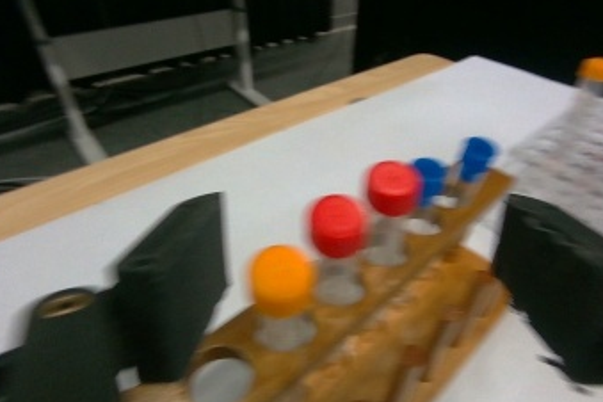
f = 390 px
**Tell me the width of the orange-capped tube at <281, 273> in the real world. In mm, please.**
~18 millimeters

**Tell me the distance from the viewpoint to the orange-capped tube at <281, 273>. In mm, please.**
~117 millimeters

